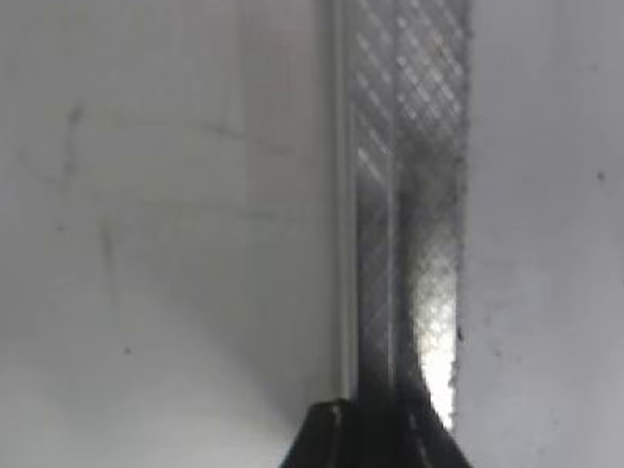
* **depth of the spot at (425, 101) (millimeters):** 107
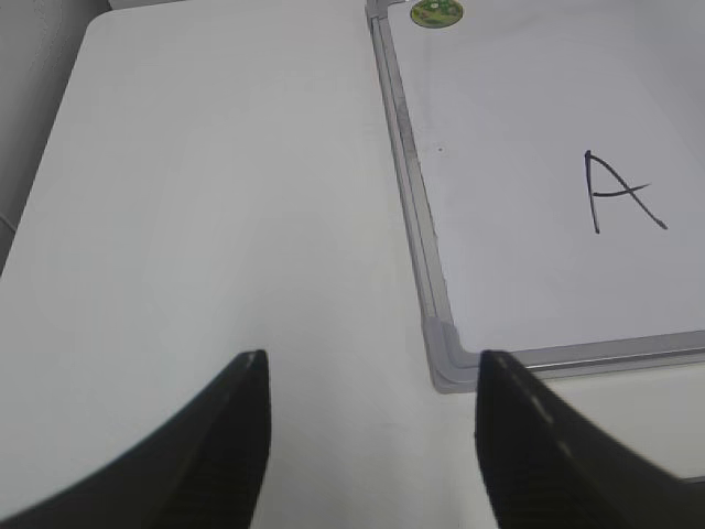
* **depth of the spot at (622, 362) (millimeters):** 351
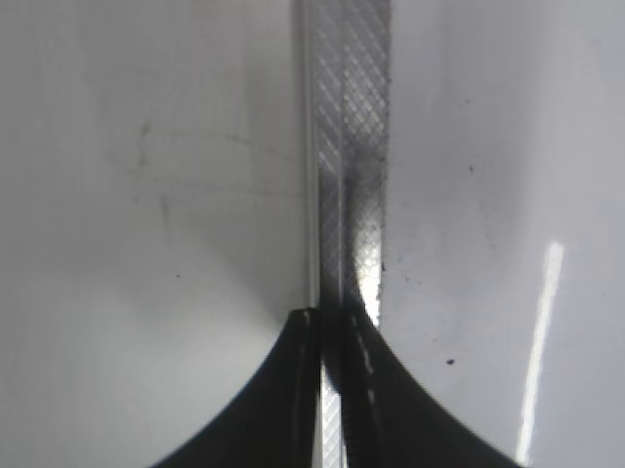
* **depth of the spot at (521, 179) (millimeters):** 124
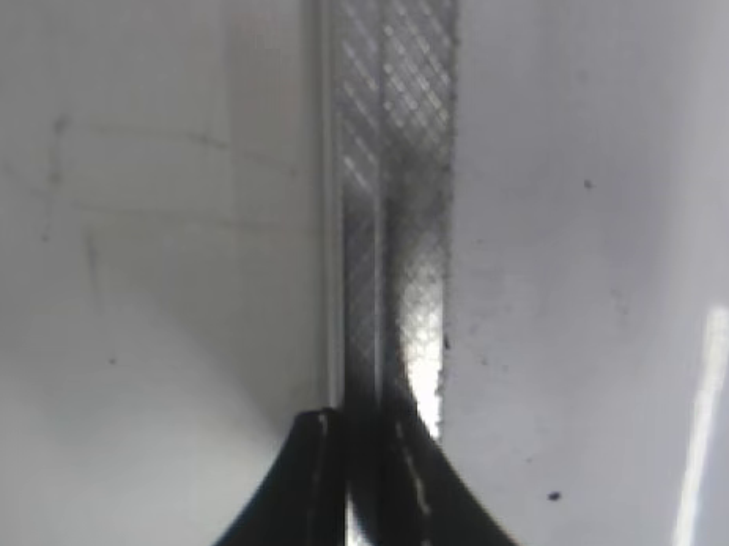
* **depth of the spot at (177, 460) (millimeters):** 133
